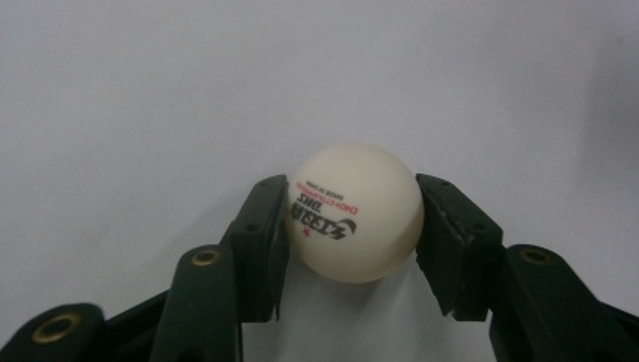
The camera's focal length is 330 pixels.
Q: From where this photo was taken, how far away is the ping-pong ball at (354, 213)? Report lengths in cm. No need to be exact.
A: Around 7 cm.
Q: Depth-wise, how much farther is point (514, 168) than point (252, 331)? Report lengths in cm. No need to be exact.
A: Around 5 cm.
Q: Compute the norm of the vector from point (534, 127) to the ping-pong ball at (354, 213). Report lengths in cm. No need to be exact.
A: Around 13 cm.
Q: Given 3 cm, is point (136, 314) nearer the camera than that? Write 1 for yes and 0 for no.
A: 0
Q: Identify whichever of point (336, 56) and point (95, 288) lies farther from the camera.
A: Point (336, 56).
